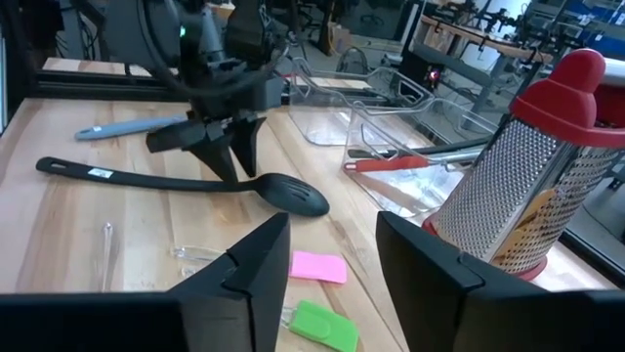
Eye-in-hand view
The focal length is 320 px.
**How far must I translate sideways so my jaws align with the black spoon located at (287, 192) (centimeters)? No need to be exact.**
4 centimeters left.

**In the tool frame, what's the up-or-down component of the offset to the pink block from the tool axis (centimeters)? No need to be exact.**
16 centimeters down.

**Is the gripper going to be short of the black spoon located at (287, 192) even after moving 19 centimeters in the direction it points?**
Yes.

**fingertips to the pink block, forward component along the gripper's axis only (centimeters)? No need to be exact.**
19 centimeters.

